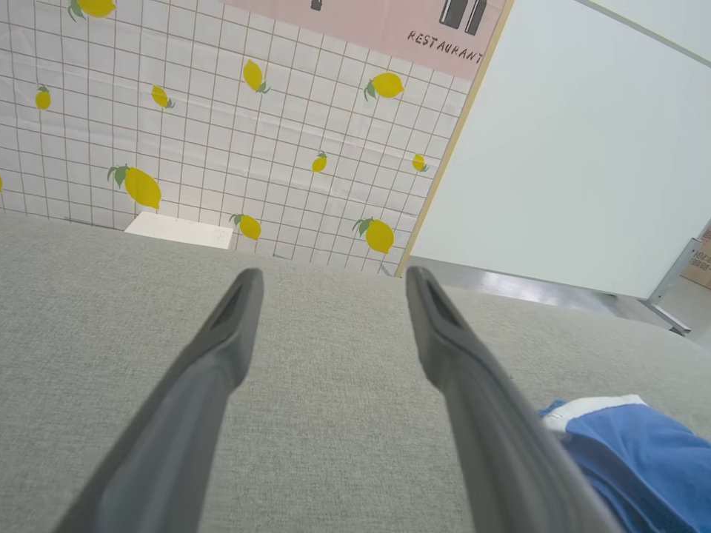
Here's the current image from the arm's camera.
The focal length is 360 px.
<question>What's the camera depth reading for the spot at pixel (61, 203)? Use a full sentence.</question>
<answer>The image puts the spot at pixel (61, 203) at a depth of 77.3 cm.</answer>
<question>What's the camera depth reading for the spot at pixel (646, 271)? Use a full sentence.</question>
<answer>The image puts the spot at pixel (646, 271) at a depth of 146.4 cm.</answer>
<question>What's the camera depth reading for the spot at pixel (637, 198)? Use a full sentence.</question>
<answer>The image puts the spot at pixel (637, 198) at a depth of 127.1 cm.</answer>
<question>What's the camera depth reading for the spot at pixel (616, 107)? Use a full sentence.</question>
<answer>The image puts the spot at pixel (616, 107) at a depth of 108.3 cm.</answer>
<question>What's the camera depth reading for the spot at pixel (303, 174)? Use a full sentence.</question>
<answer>The image puts the spot at pixel (303, 174) at a depth of 84.3 cm.</answer>
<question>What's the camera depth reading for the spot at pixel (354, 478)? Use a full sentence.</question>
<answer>The image puts the spot at pixel (354, 478) at a depth of 20.9 cm.</answer>
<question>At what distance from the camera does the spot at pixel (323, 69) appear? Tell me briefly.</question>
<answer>The spot at pixel (323, 69) sits 73.7 cm from the camera.</answer>
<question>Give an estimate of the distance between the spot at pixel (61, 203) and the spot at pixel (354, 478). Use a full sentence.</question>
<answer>The spot at pixel (354, 478) lies at a distance from the spot at pixel (61, 203) of about 93.3 cm.</answer>
